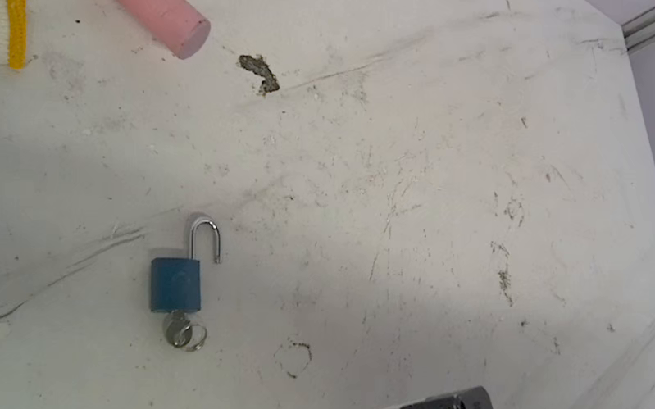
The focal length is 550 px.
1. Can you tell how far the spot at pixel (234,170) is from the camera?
12.9 inches.
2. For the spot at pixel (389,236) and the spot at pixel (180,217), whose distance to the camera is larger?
The spot at pixel (389,236).
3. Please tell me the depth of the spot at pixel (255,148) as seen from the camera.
13.5 inches.
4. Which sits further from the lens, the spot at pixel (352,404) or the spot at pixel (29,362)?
The spot at pixel (352,404).
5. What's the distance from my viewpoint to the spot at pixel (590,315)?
20.5 inches.
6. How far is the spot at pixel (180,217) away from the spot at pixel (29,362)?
3.8 inches.
